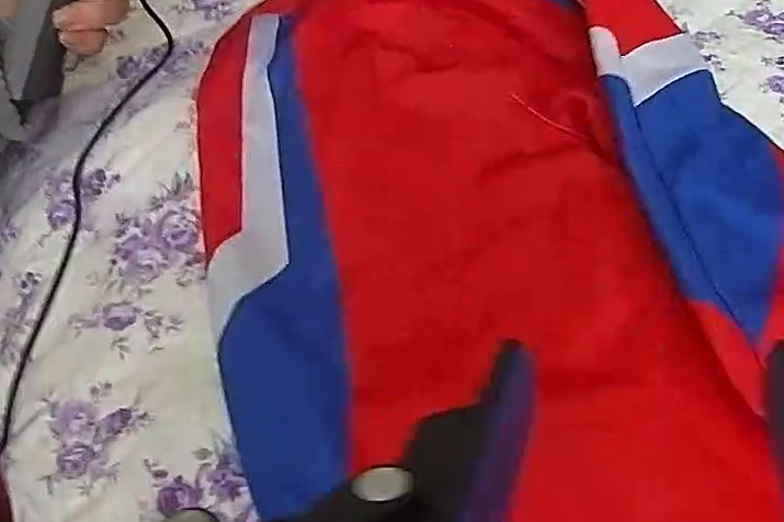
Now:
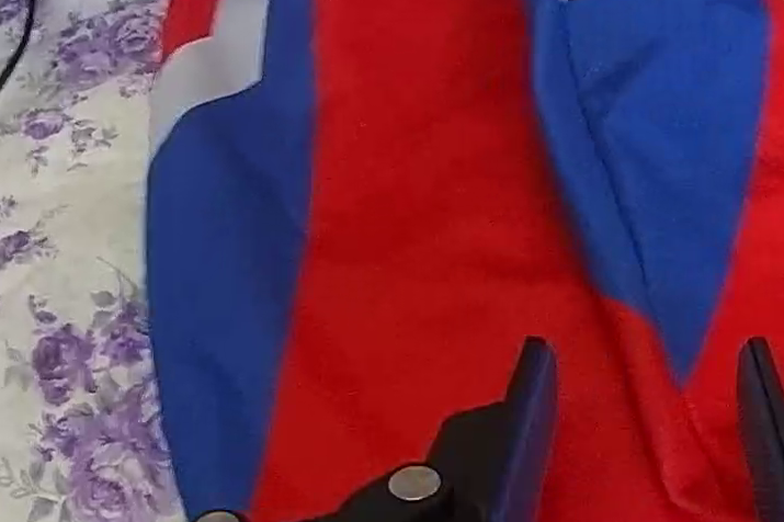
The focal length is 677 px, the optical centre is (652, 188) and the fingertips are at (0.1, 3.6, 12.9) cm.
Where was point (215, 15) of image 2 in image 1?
[242, 210]
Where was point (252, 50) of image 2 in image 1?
[279, 237]
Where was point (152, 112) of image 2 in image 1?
[210, 300]
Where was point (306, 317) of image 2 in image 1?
[359, 448]
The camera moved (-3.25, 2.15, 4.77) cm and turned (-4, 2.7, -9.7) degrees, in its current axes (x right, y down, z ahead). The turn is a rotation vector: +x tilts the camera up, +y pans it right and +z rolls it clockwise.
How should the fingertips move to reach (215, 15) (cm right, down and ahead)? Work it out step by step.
Match in image 1: (242, 210)
Lens distortion: too large to triangulate
Estimated depth ≈ 19.2 cm
Right of the camera ≈ -15.0 cm
Down from the camera ≈ -5.9 cm
From the fingertips = (right, down, depth) − fingertips = (-15.0, -5.9, 19.2) − (0.1, 3.6, 12.9) = (-15.1, -9.5, 6.3) cm
Would closing now pinch that exact spot? no
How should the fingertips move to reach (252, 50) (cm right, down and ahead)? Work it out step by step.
Match in image 1: (279, 237)
Lens distortion: too large to triangulate
Estimated depth ≈ 18.9 cm
Right of the camera ≈ -13.0 cm
Down from the camera ≈ -4.5 cm
From the fingertips = (right, down, depth) − fingertips = (-13.0, -4.5, 18.9) − (0.1, 3.6, 12.9) = (-13.1, -8.1, 6.0) cm
Would closing now pinch that exact spot? no
